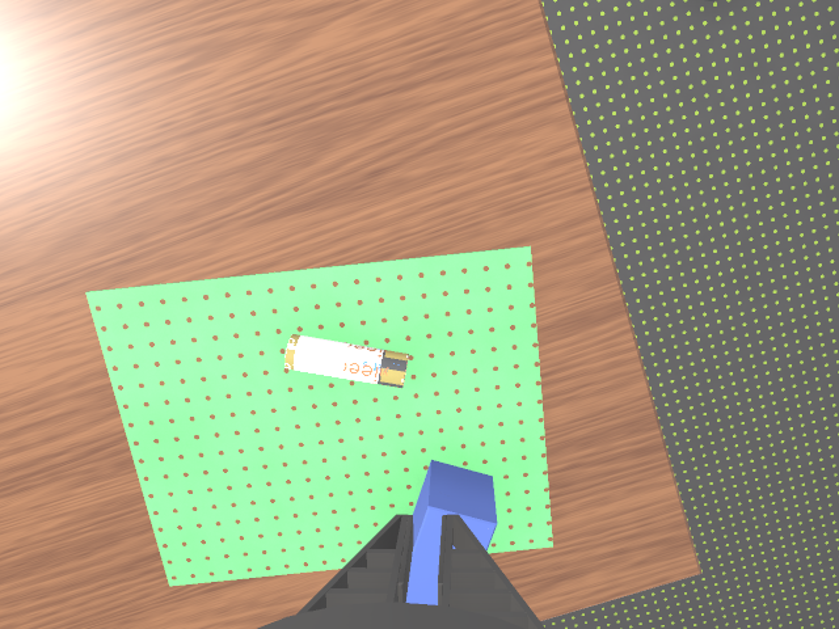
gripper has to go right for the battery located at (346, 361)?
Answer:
no
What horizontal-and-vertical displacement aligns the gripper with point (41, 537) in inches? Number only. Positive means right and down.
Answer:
[-10.7, 6.3]
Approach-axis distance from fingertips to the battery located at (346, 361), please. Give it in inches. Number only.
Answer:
8.3
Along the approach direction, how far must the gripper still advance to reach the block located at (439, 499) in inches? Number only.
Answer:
7.5
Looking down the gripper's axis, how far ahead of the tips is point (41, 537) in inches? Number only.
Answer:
9.1
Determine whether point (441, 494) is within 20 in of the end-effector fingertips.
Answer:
yes
